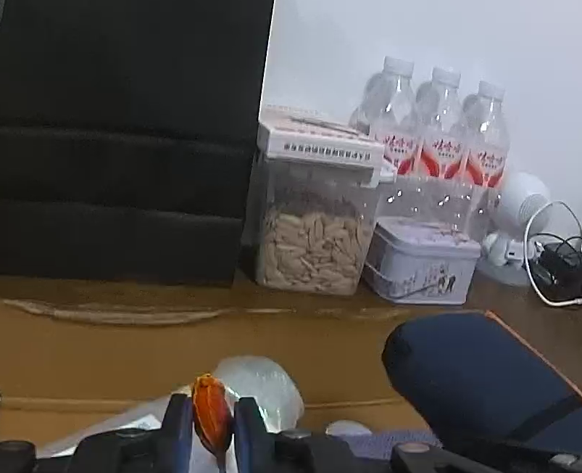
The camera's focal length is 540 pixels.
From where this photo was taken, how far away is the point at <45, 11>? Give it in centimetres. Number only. 37
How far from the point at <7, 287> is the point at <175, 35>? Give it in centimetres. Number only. 25
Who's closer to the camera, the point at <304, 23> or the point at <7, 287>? point at <7, 287>
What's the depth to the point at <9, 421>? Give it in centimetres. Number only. 25
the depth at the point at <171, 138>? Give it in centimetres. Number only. 42
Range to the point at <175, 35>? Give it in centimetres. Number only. 40
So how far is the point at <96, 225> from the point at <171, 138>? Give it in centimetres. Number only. 9
